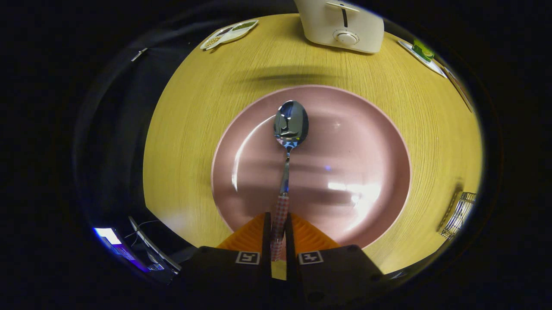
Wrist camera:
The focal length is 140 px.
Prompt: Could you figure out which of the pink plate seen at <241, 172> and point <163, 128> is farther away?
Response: point <163, 128>

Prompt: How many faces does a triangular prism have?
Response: A triangular prism has five faces.

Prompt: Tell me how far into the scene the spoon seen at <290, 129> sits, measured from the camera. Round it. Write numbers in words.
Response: fourteen centimetres

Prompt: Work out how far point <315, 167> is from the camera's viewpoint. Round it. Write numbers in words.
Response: fifteen centimetres

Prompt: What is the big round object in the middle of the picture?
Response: A pink plate.

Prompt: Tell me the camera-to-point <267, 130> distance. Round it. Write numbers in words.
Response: sixteen centimetres

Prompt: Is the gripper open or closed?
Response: The gripper is closed around the handle of a spoon.

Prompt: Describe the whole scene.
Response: A gripper holds a metal spoon with a checkered handle over a pink plate on a light wooden table. A white appliance stands behind the plate, with a white dish to its left and something green to its right. A dark wire holder is at the right edge of the table.

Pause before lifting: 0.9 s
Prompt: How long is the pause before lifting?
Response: 0.9 s

